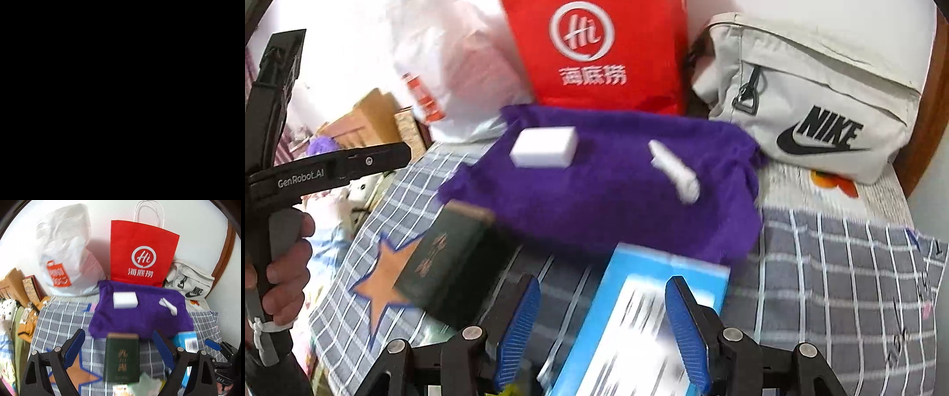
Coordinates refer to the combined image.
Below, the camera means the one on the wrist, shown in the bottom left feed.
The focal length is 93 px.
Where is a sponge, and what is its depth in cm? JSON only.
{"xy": [125, 300], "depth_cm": 30.9}
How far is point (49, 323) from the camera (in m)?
0.258
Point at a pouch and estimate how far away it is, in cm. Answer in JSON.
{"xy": [189, 284], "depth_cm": 32.7}
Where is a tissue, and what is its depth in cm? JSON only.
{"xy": [168, 305], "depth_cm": 31.9}
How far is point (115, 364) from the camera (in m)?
0.167
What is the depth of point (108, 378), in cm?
14.7
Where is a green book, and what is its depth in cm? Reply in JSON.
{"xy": [122, 358], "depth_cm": 17.6}
